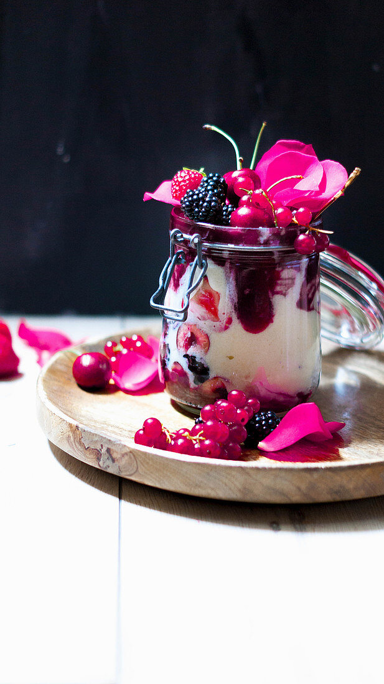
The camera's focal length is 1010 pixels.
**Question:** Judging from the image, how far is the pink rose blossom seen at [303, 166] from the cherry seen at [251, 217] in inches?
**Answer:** 2.5

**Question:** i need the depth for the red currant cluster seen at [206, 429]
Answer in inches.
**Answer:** 21.4

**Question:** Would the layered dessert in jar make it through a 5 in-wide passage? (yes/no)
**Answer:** Yes.

